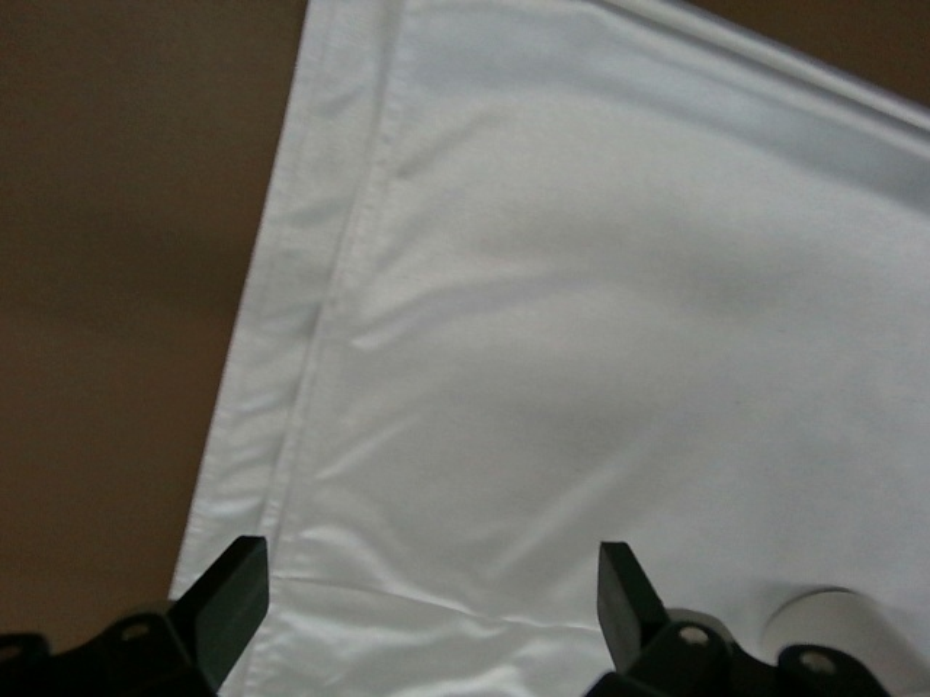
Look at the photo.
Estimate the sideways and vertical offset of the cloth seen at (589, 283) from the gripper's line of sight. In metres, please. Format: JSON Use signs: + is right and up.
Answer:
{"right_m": 0.074, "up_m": 0.088}
